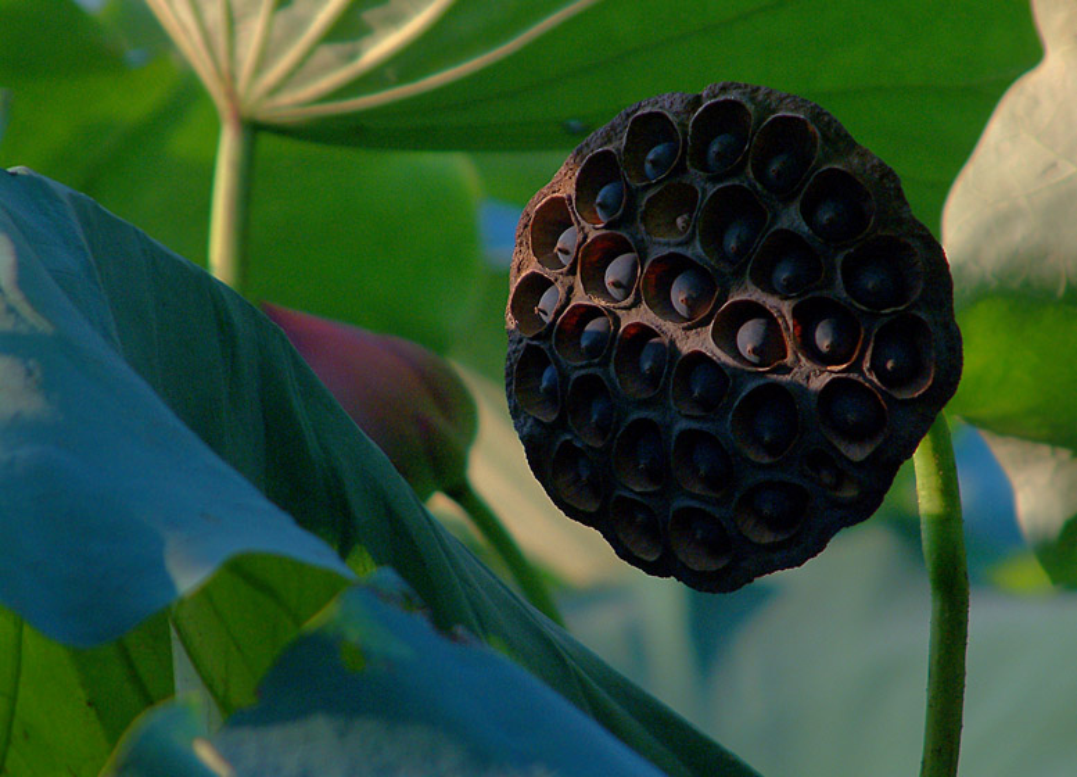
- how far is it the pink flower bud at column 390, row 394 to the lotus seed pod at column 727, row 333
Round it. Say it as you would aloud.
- Thirteen centimetres.
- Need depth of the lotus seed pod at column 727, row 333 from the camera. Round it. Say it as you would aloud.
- Thirty-five centimetres.
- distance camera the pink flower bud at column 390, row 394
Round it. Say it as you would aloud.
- Forty-six centimetres.
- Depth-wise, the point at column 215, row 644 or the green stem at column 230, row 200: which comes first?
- The point at column 215, row 644.
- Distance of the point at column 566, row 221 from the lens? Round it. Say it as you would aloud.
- Thirty-seven centimetres.
